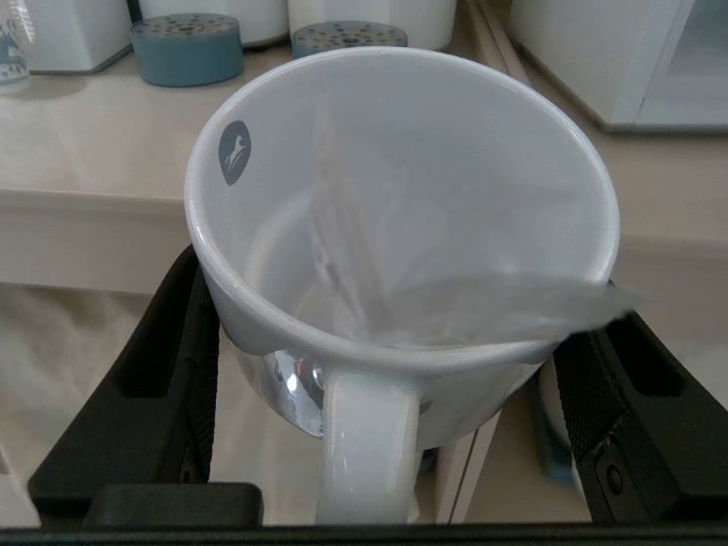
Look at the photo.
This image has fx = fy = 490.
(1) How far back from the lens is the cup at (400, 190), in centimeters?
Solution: It's about 13.6cm away.
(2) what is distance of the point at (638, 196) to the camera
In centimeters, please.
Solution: Estimated at 36.1cm.
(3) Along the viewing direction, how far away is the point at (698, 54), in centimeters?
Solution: It's roughly 43.3cm from the lens.
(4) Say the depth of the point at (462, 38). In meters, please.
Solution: Looks like 0.647m.
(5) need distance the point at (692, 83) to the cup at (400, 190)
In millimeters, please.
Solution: approx 386mm
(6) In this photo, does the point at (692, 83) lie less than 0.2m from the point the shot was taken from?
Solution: no
